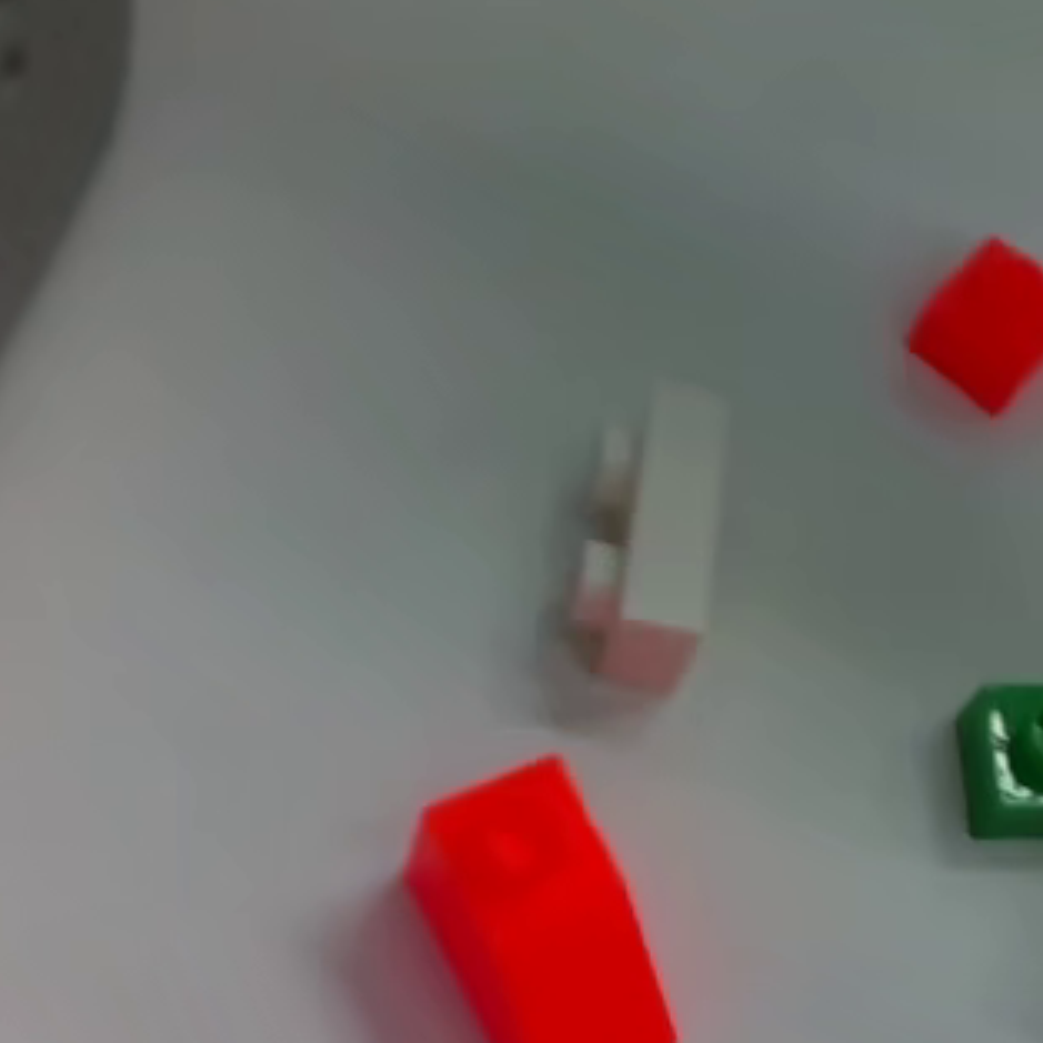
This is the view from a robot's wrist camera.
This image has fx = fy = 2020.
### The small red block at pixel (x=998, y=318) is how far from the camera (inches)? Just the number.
10.2

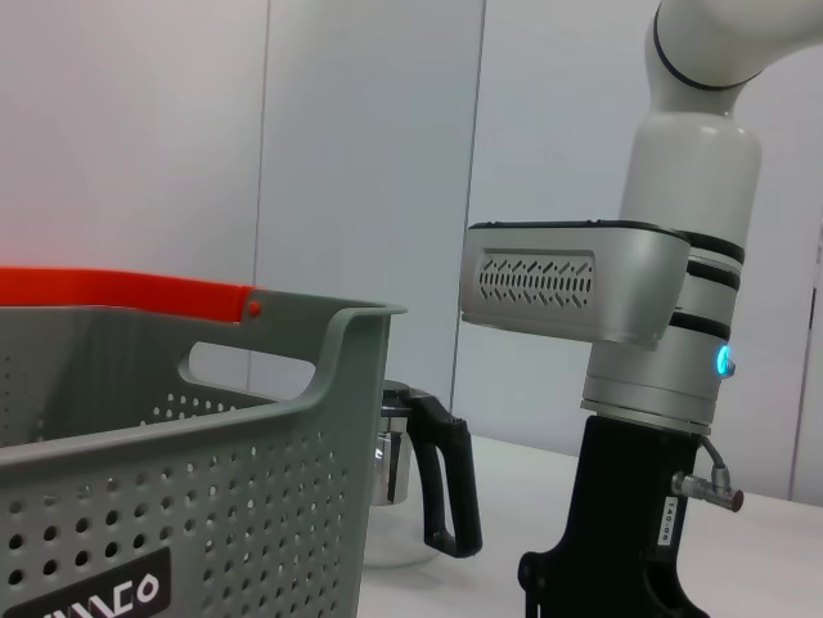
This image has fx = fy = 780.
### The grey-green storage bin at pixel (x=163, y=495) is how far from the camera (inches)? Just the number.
10.3

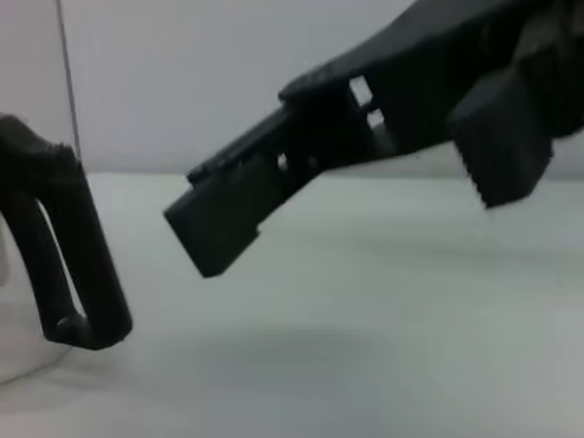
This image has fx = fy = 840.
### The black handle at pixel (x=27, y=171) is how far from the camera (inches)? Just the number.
13.9

